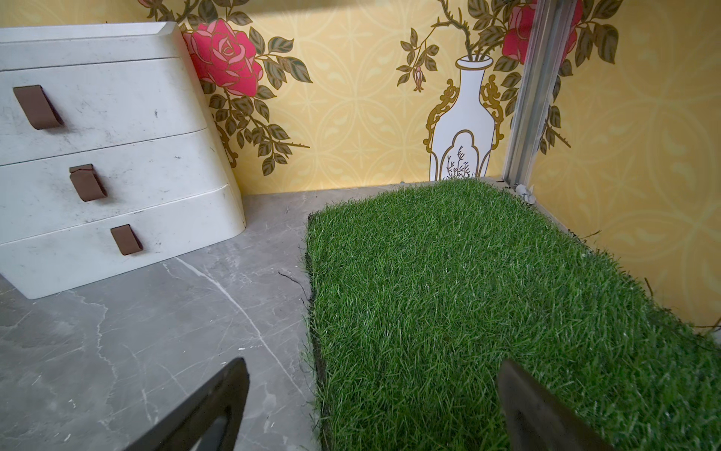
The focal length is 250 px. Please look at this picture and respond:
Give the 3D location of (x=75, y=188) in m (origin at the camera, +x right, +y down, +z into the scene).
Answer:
(-0.343, -0.042, 0.296)

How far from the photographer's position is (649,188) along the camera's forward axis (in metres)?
0.302

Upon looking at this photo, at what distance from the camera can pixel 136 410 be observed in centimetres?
21.2

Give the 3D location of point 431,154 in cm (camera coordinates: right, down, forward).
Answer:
(13.6, -14.3, 53.7)

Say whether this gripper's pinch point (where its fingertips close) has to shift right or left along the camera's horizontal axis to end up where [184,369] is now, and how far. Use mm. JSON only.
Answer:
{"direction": "left", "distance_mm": 174}

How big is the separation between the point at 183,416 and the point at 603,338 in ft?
0.998

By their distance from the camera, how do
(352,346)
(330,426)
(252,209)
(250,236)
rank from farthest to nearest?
1. (252,209)
2. (250,236)
3. (352,346)
4. (330,426)

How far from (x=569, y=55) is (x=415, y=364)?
478 mm

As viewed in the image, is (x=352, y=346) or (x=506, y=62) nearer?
(x=352, y=346)

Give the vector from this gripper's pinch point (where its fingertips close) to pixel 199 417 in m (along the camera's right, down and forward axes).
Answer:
(-0.047, -0.002, -0.026)

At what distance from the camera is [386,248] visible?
0.348 meters

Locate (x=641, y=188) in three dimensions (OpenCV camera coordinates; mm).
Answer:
(337, -45, 310)

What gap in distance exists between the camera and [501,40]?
44.0 cm

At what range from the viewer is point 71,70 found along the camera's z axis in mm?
264

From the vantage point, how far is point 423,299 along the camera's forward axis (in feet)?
0.892

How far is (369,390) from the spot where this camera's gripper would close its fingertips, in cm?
13.5

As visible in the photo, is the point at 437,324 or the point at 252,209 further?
the point at 252,209

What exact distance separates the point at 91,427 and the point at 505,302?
1.234 ft

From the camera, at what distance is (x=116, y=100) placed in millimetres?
289

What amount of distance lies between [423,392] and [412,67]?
465 millimetres

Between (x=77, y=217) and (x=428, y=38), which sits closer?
(x=77, y=217)

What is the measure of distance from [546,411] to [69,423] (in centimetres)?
33.6

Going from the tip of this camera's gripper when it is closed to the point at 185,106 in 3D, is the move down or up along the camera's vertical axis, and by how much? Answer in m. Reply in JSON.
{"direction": "up", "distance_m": 0.195}

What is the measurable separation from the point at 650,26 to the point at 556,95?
0.138 m

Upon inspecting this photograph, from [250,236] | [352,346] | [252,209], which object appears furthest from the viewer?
[252,209]

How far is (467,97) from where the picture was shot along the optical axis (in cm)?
48.3

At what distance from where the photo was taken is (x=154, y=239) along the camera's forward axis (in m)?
0.364
